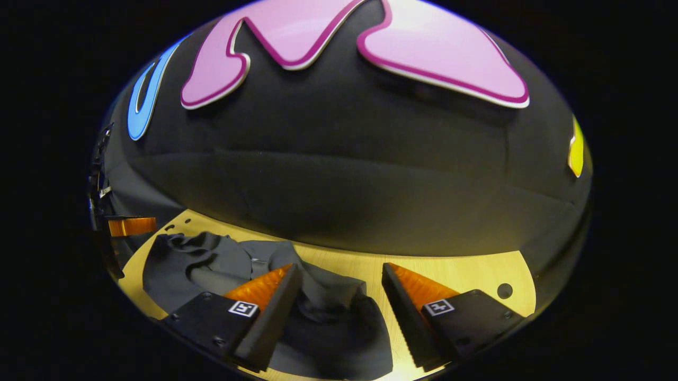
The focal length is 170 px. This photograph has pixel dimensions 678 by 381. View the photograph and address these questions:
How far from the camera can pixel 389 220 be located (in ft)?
0.679

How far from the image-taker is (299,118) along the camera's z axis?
12.3cm

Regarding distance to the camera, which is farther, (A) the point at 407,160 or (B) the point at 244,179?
(B) the point at 244,179

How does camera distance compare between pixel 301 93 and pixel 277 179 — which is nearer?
pixel 301 93

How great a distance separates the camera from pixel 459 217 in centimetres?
17.9

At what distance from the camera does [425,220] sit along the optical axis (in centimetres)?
19.5

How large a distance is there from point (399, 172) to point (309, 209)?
0.125 meters

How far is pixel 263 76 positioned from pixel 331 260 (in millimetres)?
339

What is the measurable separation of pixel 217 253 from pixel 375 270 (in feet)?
1.093

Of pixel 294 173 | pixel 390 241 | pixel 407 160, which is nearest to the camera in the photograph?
pixel 407 160

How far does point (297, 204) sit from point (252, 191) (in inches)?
2.63

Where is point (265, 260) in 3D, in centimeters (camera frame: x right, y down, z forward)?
(-14.7, 14.6, 28.9)

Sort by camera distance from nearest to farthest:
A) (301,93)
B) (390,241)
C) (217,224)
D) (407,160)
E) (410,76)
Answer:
1. (410,76)
2. (301,93)
3. (407,160)
4. (390,241)
5. (217,224)

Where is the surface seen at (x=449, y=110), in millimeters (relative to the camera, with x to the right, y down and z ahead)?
(82, -72, 93)

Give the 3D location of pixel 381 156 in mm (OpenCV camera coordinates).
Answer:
(35, -37, 138)

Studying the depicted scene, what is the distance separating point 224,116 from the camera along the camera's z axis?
0.125 metres

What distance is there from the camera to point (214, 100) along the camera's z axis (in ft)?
0.357

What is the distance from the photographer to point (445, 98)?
0.087 m

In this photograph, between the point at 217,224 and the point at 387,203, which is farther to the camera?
the point at 217,224

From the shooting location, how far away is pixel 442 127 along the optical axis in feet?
0.345

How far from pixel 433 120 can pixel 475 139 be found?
0.046m

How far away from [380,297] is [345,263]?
0.341 ft

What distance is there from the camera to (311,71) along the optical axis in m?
0.091
